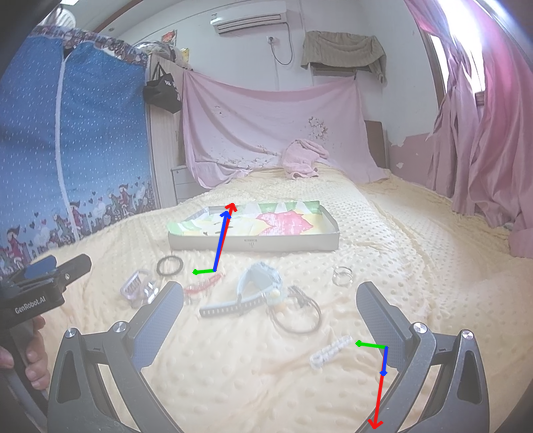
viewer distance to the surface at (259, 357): 16.8cm.
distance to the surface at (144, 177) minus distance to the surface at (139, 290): 92.2cm.
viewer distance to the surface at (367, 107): 155.6cm.
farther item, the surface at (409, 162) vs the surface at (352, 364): The surface at (409, 162).
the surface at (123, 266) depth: 31.7cm.
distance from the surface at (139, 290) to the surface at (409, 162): 173.5cm.
